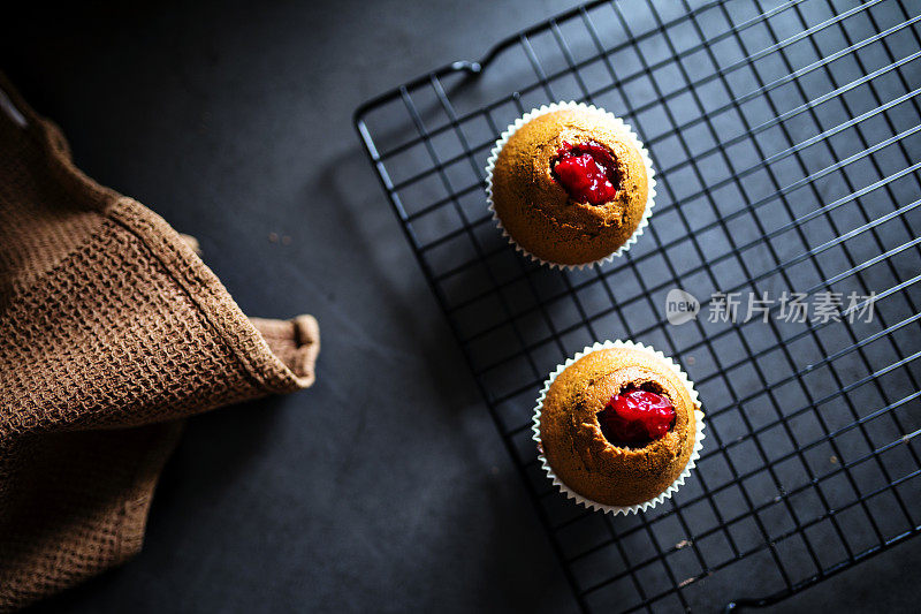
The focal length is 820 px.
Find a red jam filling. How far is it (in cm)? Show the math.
Pixel: (636, 417)
Endpoints: (599, 422), (674, 411)
Apparent size = √((674 - 599)² + (422 - 411)²) = 76 px
Actual size ≈ 2.9 cm
Depth = focal length · actual size / apparent size = 820 · 2.9 / 76 = 31.3 cm
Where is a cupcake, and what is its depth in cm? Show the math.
Pixel: (570, 184)
Endpoints: (495, 145), (645, 224)
Apparent size = √((645 - 495)² + (224 - 145)²) = 170 px
Actual size ≈ 6.9 cm
Depth = focal length · actual size / apparent size = 820 · 6.9 / 170 = 33.3 cm
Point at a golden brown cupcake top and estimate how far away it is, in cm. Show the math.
Pixel: (590, 441)
Endpoints: (594, 351), (634, 503)
Apparent size = √((634 - 594)² + (503 - 351)²) = 157 px
Actual size ≈ 6.3 cm
Depth = focal length · actual size / apparent size = 820 · 6.3 / 157 = 32.9 cm
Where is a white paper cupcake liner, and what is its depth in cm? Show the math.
Pixel: (664, 492)
Endpoints: (607, 342), (634, 513)
Apparent size = √((634 - 607)² + (513 - 342)²) = 173 px
Actual size ≈ 7.4 cm
Depth = focal length · actual size / apparent size = 820 · 7.4 / 173 = 35.1 cm
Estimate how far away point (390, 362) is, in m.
0.40
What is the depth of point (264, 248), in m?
0.40
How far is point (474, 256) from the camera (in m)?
0.40
